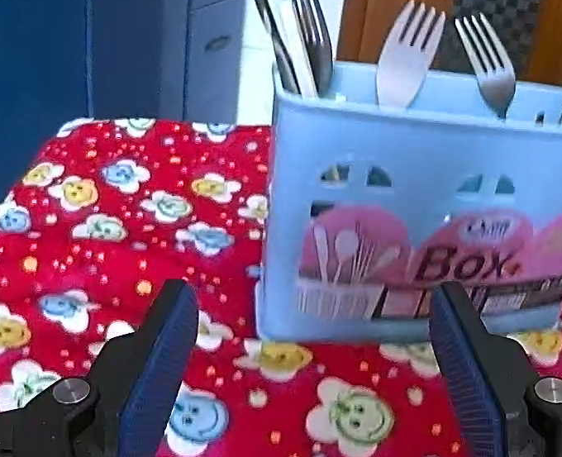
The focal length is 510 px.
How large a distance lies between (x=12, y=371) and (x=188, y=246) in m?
0.143

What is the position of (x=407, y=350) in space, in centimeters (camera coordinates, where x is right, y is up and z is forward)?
(6.4, -6.4, 25.3)

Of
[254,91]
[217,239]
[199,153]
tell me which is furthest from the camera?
[254,91]

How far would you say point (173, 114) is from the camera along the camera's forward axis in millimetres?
1139

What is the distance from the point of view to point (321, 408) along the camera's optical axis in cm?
22.4

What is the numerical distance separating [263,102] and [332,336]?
1.378 meters

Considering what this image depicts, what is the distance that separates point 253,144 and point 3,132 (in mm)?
391

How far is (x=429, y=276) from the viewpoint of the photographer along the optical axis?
0.242 metres

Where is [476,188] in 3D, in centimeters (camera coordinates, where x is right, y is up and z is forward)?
(8.6, 1.7, 21.4)

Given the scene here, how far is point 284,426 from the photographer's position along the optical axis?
219mm

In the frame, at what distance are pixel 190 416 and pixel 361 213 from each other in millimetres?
119

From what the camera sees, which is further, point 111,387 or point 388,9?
point 388,9

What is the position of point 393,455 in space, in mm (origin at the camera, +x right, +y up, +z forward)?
(48, -103, 210)

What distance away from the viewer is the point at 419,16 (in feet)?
0.743

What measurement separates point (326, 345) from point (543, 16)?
1327mm

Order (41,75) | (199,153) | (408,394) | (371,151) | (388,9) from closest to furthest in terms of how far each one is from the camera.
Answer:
(371,151) → (408,394) → (199,153) → (41,75) → (388,9)

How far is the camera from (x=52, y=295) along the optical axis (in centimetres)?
28.1

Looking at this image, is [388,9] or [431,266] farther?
[388,9]

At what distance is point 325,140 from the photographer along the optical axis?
0.673 feet

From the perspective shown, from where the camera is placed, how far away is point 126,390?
0.082 metres

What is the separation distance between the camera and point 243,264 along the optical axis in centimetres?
32.9

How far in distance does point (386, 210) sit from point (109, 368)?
15.7 centimetres

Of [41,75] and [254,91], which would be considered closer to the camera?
[41,75]
